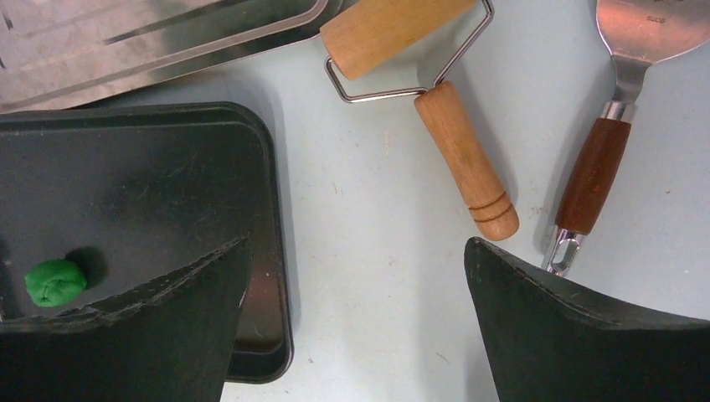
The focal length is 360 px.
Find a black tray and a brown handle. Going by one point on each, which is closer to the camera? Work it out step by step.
Black tray: at (136, 184), depth ≈ 31.5 cm
Brown handle: at (439, 104), depth ≈ 23.3 cm
Comparison: 23.3 < 31.5
Answer: brown handle
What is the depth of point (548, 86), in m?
0.249
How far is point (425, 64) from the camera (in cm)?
25.7
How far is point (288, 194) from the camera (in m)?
0.296
